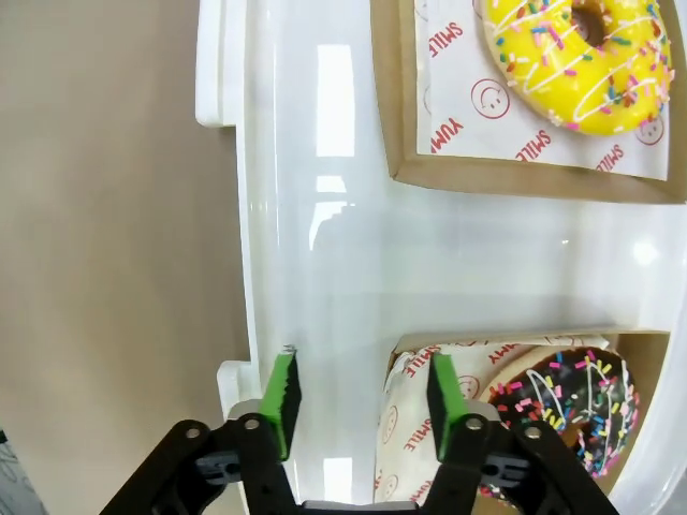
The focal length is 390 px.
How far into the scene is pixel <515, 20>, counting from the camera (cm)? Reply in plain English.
The depth of pixel <515, 20> is 11.3cm.

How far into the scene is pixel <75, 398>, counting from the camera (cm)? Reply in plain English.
The depth of pixel <75, 398> is 20.2cm.

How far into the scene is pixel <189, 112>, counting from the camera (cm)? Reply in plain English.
The depth of pixel <189, 112> is 15.8cm.

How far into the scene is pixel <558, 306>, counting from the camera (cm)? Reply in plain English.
The depth of pixel <558, 306> is 16.7cm.

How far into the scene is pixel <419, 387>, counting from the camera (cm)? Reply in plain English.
The depth of pixel <419, 387> is 17.3cm.

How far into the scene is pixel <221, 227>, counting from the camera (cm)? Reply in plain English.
The depth of pixel <221, 227> is 17.1cm.

